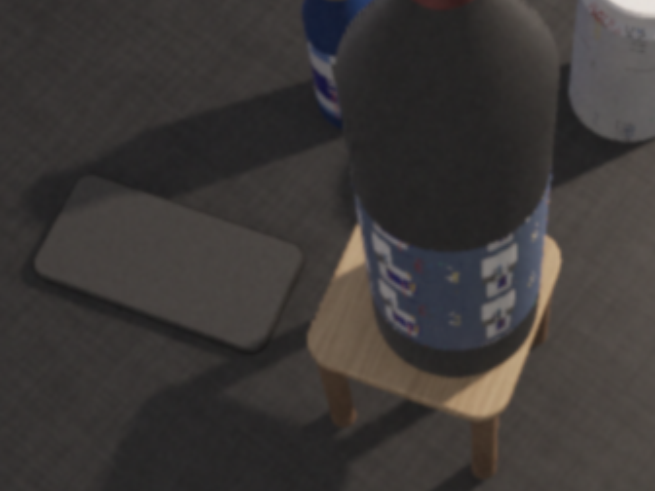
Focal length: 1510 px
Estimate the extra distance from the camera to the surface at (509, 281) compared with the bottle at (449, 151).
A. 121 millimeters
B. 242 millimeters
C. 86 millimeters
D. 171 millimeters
A
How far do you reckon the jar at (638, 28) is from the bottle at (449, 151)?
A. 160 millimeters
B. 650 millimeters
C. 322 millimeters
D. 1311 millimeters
C
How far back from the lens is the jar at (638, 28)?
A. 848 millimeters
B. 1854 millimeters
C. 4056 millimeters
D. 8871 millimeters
A
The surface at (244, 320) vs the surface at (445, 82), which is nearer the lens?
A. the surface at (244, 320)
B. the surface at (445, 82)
B
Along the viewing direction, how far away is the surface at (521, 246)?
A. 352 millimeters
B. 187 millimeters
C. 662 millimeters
C
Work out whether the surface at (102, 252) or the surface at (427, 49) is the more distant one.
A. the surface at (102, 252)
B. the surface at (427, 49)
A
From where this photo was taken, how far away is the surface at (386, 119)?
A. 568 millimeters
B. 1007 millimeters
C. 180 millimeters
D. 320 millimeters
A
